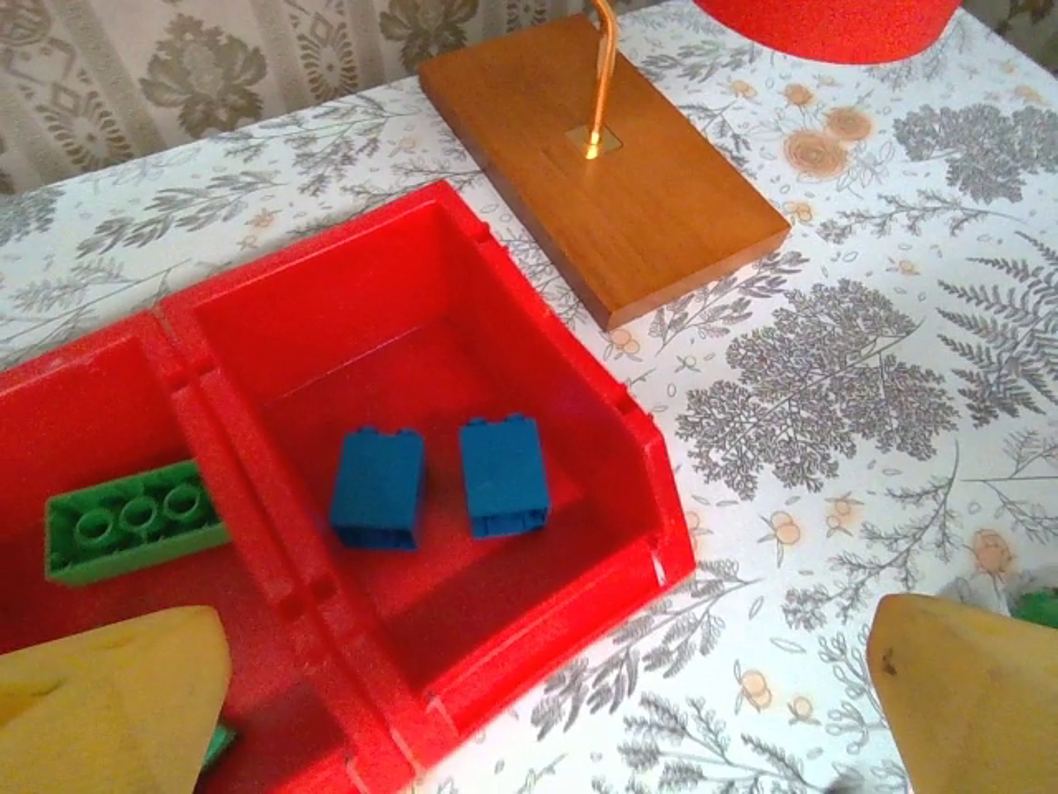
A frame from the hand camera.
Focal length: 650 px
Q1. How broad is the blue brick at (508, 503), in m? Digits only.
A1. 0.031

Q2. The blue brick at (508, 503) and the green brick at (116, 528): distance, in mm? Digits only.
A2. 152

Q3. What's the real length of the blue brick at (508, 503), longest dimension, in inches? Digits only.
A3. 1.9

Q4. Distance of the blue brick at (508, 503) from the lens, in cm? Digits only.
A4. 24.8

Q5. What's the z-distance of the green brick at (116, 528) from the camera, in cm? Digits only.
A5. 24.7

